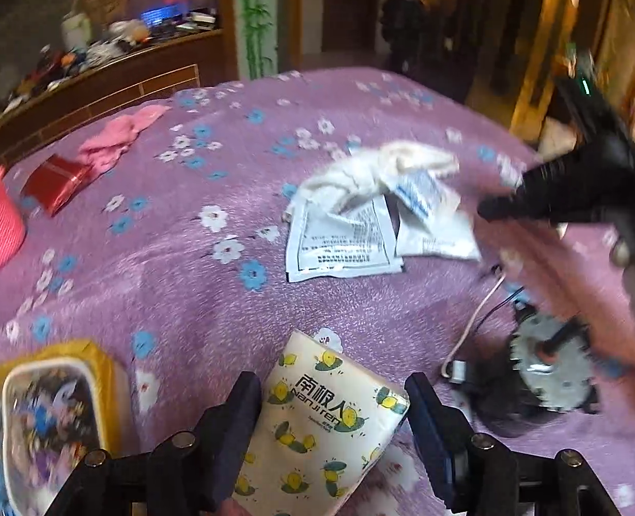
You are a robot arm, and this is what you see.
**I need to know which is nearer the camera, pixel column 307, row 427 or the pink cloth @ column 120, row 140. It may not be in the frame, in which case answer "not visible".**
That would be pixel column 307, row 427.

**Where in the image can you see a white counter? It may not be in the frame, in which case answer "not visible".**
not visible

**What distance is pixel column 408, row 222 from the camera at?**
Estimated at 10.1 in.

**Locate a white tissue pack with one point. It may not be in the frame, in which case answer "not visible".**
column 321, row 450

